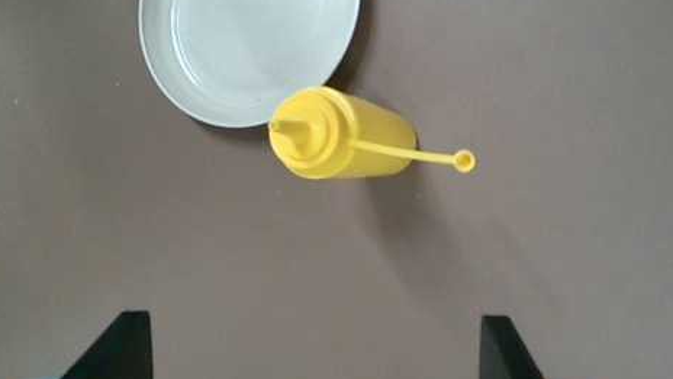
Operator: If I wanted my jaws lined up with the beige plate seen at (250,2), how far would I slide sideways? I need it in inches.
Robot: left: 2.9 inches
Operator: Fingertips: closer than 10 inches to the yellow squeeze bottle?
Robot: yes
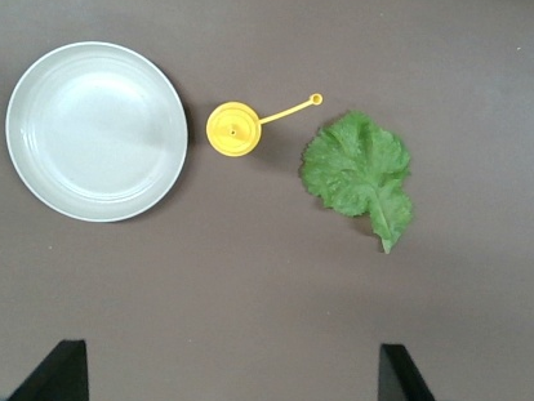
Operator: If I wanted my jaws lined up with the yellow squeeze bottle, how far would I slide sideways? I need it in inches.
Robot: left: 0.6 inches
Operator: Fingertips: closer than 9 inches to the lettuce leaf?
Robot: no
